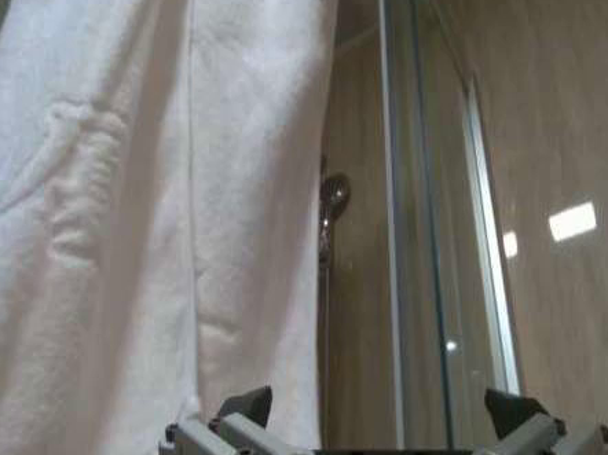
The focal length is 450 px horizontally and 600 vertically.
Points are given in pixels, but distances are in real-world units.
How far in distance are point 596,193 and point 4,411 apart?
37.87 inches

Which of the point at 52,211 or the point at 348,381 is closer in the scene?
the point at 52,211

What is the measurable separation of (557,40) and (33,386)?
113.0 centimetres

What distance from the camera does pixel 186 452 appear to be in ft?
0.481

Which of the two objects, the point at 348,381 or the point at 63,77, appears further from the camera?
the point at 348,381

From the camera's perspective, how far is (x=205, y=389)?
341 millimetres

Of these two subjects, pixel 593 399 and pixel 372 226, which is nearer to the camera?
pixel 593 399

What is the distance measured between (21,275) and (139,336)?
8.4 centimetres

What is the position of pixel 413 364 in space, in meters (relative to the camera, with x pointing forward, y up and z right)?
(0.540, -0.128, 0.139)

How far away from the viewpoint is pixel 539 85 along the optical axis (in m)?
1.003

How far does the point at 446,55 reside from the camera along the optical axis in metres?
1.066

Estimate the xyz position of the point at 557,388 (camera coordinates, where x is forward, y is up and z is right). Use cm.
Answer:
(78.1, -22.7, 48.1)

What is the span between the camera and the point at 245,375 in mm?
377

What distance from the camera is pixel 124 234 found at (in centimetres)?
37.4

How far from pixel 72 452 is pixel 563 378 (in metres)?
0.804

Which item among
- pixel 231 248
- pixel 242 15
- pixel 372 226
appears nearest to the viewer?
pixel 231 248

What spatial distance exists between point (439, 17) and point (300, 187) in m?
0.718

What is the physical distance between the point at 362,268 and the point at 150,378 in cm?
90.3

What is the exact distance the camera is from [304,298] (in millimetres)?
424

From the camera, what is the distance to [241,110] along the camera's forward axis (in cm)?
46.5

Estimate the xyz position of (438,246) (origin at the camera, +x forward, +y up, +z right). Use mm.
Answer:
(625, -20, 196)

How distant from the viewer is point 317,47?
511mm

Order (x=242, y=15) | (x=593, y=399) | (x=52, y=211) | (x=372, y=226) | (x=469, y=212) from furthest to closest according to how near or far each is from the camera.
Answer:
(x=372, y=226) > (x=469, y=212) > (x=593, y=399) > (x=242, y=15) > (x=52, y=211)
